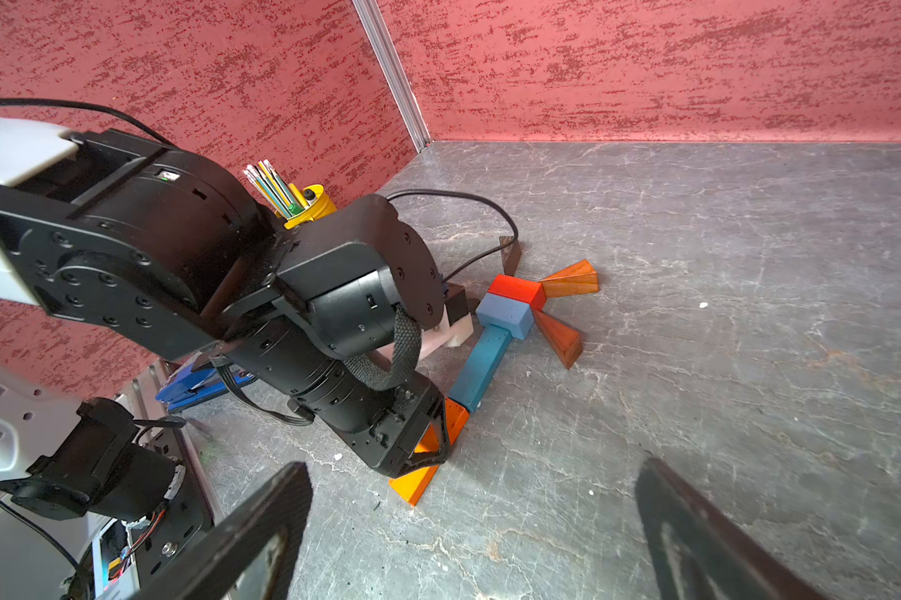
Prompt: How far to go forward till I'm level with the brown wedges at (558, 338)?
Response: 21.5 cm forward.

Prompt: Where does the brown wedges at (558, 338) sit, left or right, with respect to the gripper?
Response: Looks like right.

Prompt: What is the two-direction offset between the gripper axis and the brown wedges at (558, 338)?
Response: It's 8.6 cm right and 9.9 cm down.

